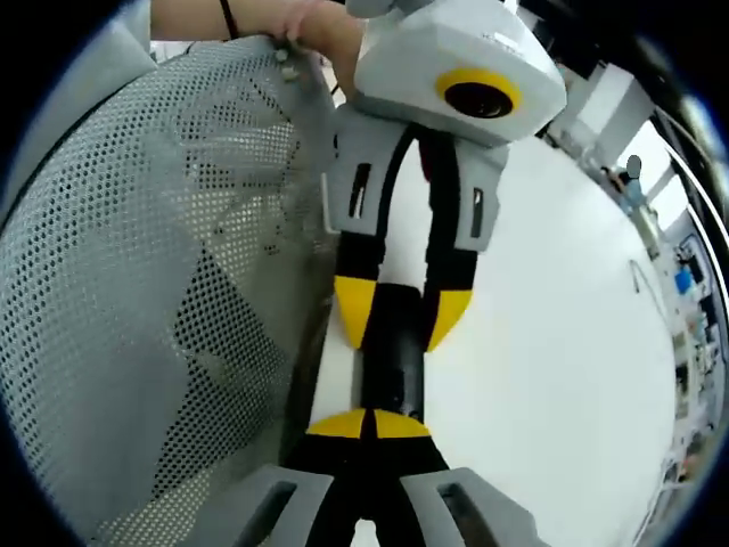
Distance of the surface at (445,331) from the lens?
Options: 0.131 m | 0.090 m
0.131 m
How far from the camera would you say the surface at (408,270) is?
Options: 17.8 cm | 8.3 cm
17.8 cm
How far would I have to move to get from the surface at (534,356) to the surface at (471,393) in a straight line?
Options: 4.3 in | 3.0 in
3.0 in
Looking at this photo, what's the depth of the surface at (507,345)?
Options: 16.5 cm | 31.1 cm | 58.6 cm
16.5 cm
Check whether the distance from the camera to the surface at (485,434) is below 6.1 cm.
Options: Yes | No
No
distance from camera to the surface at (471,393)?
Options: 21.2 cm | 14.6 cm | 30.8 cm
14.6 cm
